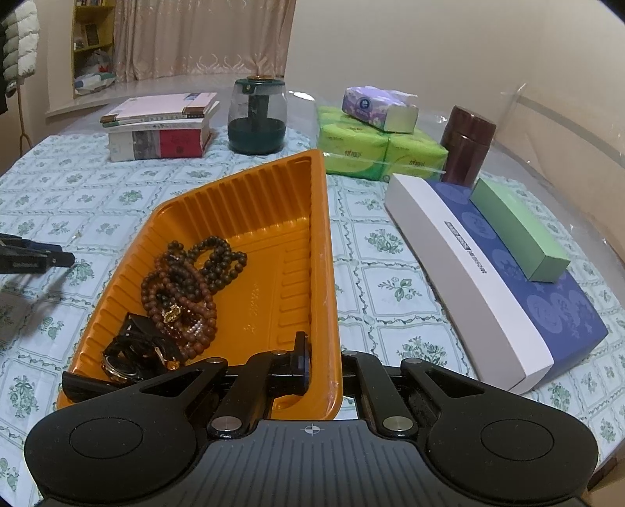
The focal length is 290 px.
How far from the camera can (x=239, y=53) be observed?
154.4cm

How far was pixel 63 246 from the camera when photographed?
29.4 centimetres

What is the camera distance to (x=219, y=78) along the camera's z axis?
143.1 centimetres

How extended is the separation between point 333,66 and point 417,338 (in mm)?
1284

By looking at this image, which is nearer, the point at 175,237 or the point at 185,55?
the point at 175,237

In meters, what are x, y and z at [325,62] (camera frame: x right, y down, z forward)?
(0.061, -0.936, 1.077)

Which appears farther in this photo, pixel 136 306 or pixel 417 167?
pixel 417 167

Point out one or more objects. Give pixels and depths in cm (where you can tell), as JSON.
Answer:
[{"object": "orange ribbed plastic tray", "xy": [274, 218], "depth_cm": 28.2}, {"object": "black strap watch", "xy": [133, 351], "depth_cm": 16.7}, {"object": "dark green glass-domed jar", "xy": [257, 117]}]

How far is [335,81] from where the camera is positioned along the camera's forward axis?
3.739 ft

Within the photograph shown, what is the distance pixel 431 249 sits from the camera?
13.34 inches

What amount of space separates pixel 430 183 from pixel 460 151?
195 millimetres

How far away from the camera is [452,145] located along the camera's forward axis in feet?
1.760

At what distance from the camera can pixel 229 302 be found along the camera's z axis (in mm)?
229

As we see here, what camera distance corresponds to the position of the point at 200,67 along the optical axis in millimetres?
1562

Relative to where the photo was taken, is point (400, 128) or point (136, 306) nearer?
point (136, 306)

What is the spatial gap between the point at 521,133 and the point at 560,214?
709 millimetres

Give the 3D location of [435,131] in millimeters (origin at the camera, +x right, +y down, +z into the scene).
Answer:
(464, -522, 942)

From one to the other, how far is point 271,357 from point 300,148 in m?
0.578
